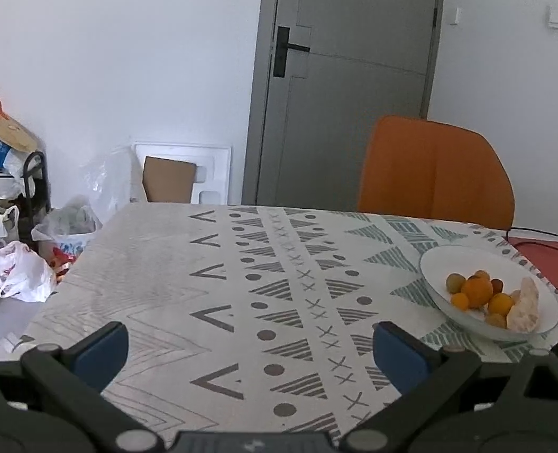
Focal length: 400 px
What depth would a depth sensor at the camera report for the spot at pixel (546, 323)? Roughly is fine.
0.39 m

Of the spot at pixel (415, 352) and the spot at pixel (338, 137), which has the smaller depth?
the spot at pixel (415, 352)

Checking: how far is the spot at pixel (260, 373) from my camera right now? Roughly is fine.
0.33 m

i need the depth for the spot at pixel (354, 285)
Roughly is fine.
0.47 m

